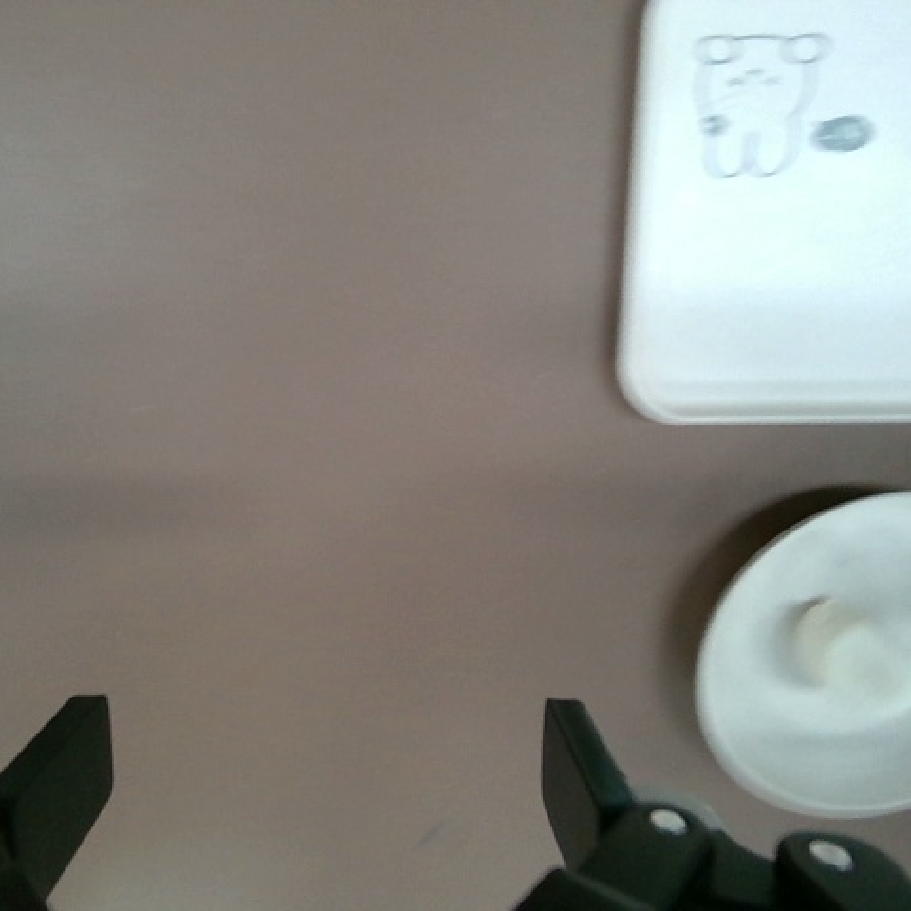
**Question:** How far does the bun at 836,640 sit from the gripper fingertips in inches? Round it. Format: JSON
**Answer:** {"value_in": 13}

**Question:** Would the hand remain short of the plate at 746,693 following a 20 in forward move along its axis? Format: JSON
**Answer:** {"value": false}

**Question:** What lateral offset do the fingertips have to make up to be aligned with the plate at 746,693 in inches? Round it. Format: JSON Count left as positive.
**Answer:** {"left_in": -9}

